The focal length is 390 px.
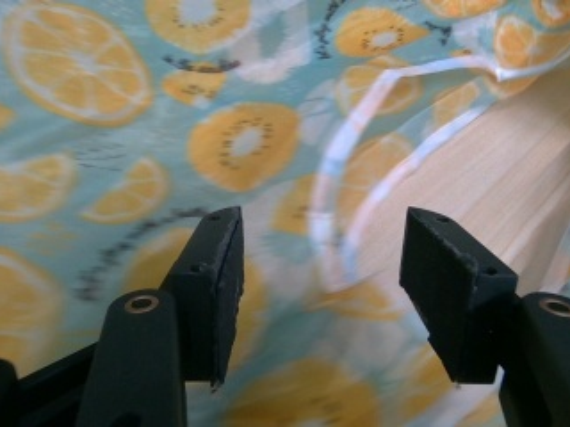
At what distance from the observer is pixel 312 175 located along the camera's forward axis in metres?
0.171

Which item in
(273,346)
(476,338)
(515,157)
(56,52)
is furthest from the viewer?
(515,157)

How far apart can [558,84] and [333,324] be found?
18.7 cm

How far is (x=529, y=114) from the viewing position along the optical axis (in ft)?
0.657

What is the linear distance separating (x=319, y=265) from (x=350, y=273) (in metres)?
0.013

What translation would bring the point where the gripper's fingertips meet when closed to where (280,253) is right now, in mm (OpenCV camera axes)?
(-13, 9, 43)

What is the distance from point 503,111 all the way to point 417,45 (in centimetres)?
5.7

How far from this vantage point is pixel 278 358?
142 mm

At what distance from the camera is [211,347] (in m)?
0.076

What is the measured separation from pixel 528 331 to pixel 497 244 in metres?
0.118

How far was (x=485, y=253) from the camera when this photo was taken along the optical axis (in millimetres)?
79

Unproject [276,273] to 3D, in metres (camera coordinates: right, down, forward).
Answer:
(-0.003, 0.024, 0.154)

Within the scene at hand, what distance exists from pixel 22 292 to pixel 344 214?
0.415 feet

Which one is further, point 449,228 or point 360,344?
point 360,344

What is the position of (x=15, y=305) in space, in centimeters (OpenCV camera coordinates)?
(-9.6, 3.3, 13.8)

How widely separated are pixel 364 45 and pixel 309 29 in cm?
3.0

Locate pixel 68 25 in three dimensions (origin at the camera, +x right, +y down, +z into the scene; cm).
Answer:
(-9.6, -8.3, 17.1)

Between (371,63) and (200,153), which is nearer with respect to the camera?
(200,153)

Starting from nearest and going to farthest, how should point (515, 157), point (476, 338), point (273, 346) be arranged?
point (476, 338) → point (273, 346) → point (515, 157)

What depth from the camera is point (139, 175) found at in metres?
0.160

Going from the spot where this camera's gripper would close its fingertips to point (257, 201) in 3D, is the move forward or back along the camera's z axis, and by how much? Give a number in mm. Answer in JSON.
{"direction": "forward", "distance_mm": 51}

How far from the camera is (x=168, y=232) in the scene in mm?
154

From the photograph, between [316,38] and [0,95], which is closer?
[0,95]

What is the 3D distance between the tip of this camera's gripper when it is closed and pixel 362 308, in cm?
5.3

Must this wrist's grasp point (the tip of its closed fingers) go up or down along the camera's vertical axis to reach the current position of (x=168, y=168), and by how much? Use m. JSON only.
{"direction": "up", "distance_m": 0.027}

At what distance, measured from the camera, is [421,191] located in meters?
0.176

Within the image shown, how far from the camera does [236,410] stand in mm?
134
